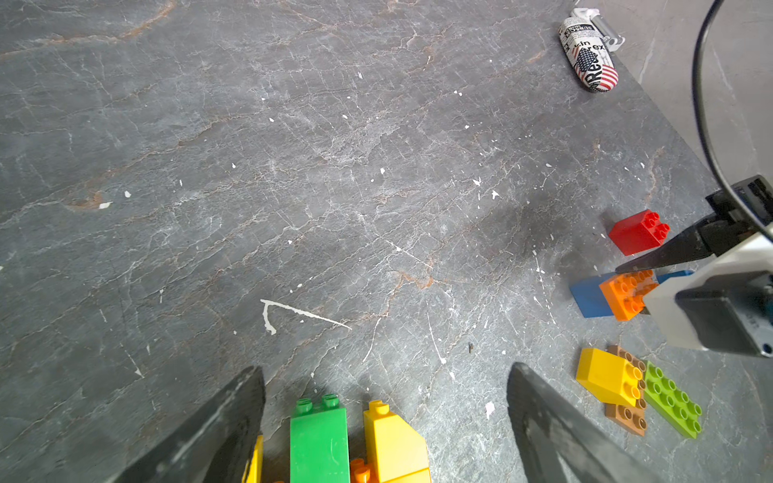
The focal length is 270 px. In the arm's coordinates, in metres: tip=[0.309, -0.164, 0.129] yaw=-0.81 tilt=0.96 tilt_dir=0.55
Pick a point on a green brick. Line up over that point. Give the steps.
Green brick: at (318, 421)
Where the gripper would land: (340, 380)
Offset right in the picture ≈ -0.016 m
Offset up in the picture ≈ -0.019 m
Picture right, in the arm's axes = (cos(yaw), sin(yaw)) = (cos(-0.81), sin(-0.81)) = (0.689, -0.724)
Picture up, in the arm's axes = (-sin(yaw), cos(yaw)) = (0.724, 0.689)
Move = offset right × picture right + offset up × picture up = -0.016 × (0.689, -0.724) + (-0.019) × (0.724, 0.689) = (-0.025, -0.002) m
Target = tip + move = (0.309, -0.164) + (-0.025, -0.002) = (0.284, -0.166) m
Distance to move = √((-0.025)² + (-0.002)²) = 0.025 m
Already lined up (within 0.02 m)? 0.025 ≥ 0.02, so no
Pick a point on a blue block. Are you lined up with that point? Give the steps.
Blue block: at (586, 292)
Where the gripper would land: (340, 380)
Offset right in the picture ≈ 0.237 m
Offset up in the picture ≈ 0.070 m
Picture right, in the arm's axes = (cos(yaw), sin(yaw)) = (cos(-0.81), sin(-0.81)) = (0.689, -0.724)
Picture up, in the arm's axes = (-sin(yaw), cos(yaw)) = (0.724, 0.689)
Move = offset right × picture right + offset up × picture up = 0.237 × (0.689, -0.724) + 0.070 × (0.724, 0.689) = (0.214, -0.123) m
Target = tip + move = (0.309, -0.164) + (0.214, -0.123) = (0.523, -0.287) m
Distance to move = √(0.214² + (-0.123)²) = 0.247 m
Lined up (within 0.02 m)? 0.247 ≥ 0.02, so no
